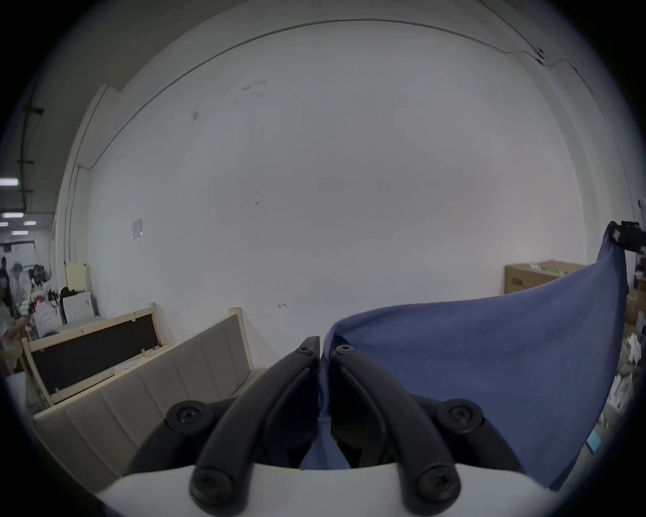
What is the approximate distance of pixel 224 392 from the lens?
2.226 ft

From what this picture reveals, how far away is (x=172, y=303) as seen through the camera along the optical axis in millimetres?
1083

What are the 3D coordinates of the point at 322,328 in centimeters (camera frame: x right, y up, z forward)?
(-0.6, -35.4, 93.8)

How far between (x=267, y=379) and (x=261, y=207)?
3.225 ft

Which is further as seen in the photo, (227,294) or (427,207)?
(227,294)

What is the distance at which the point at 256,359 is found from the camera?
100.8cm

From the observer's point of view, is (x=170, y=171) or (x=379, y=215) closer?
(x=379, y=215)

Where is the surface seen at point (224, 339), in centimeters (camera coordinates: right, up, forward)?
(-47.5, -38.6, 79.5)

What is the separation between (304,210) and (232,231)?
423 millimetres

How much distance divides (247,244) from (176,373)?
2.321 ft

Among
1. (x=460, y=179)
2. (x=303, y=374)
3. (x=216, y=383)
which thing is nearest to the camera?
(x=303, y=374)

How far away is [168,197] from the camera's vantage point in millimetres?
1032

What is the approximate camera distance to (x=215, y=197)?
979mm

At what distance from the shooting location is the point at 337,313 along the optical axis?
0.922m

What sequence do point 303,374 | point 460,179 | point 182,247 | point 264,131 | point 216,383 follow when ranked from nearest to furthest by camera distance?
1. point 303,374
2. point 216,383
3. point 460,179
4. point 264,131
5. point 182,247

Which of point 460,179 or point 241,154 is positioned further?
point 241,154

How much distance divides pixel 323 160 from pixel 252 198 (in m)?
0.422

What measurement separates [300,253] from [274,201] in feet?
1.008

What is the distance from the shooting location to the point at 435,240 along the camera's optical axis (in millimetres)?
828

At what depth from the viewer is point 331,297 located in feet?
3.026

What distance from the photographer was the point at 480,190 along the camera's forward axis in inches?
29.98

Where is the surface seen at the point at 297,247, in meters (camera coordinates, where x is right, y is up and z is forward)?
(-0.126, 0.058, 0.932)

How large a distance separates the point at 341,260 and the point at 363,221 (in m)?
0.211
